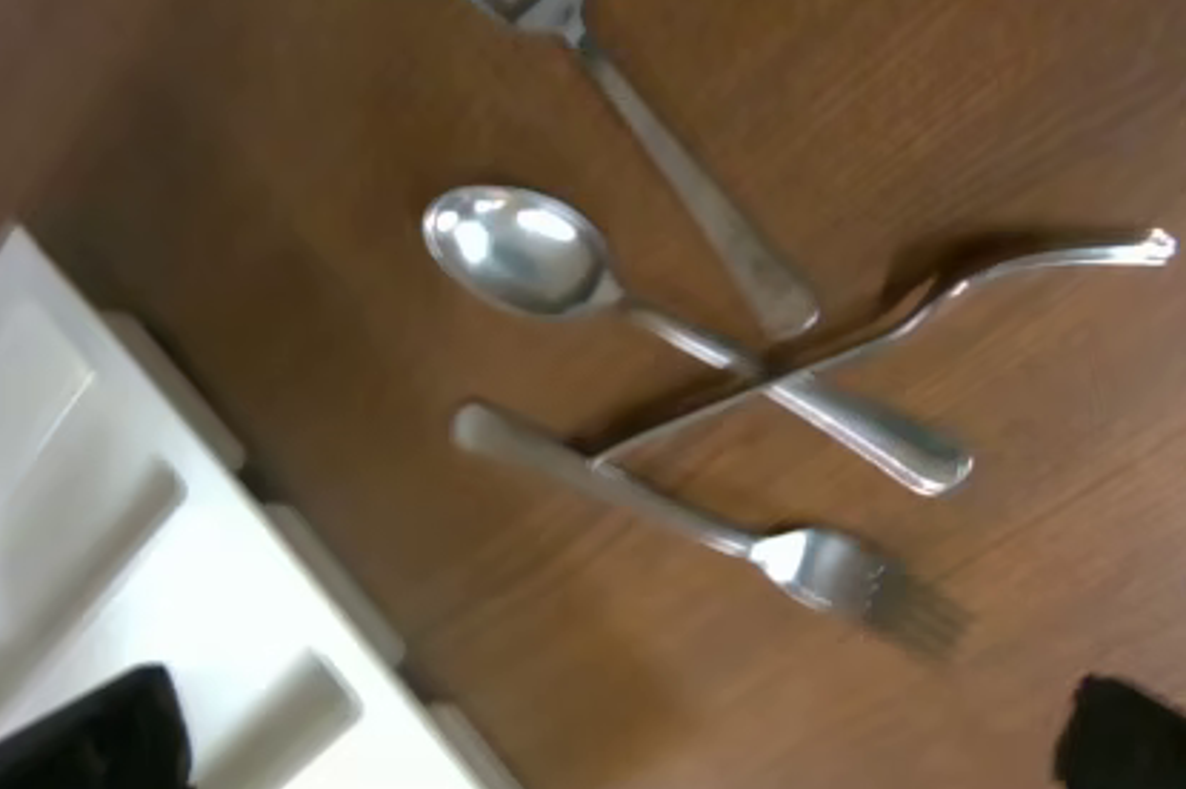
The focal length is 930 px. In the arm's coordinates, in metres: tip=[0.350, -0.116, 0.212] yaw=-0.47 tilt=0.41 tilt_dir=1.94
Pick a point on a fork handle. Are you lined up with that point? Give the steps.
Fork handle: pixel (495, 435)
Where the gripper would land: (837, 384)
Error right in the picture ~ -0.123 m
Error up in the picture ~ -0.027 m
Picture right, in the arm's axes = (cos(yaw), sin(yaw)) = (cos(-0.47), sin(-0.47)) = (0.892, -0.453)
Picture up, in the arm's axes = (-sin(yaw), cos(yaw)) = (0.453, 0.892)
Move = error right * picture right + error up * picture up = -0.123 * (0.892, -0.453) + (-0.027) * (0.453, 0.892) = (-0.122, 0.032) m
New position = tip + move = (0.350, -0.116) + (-0.122, 0.032) = (0.228, -0.084) m
Distance to move = sqrt((-0.122)**2 + 0.032**2) = 0.126 m
Lined up (within 0.02 m)? 0.126 >= 0.02, so no
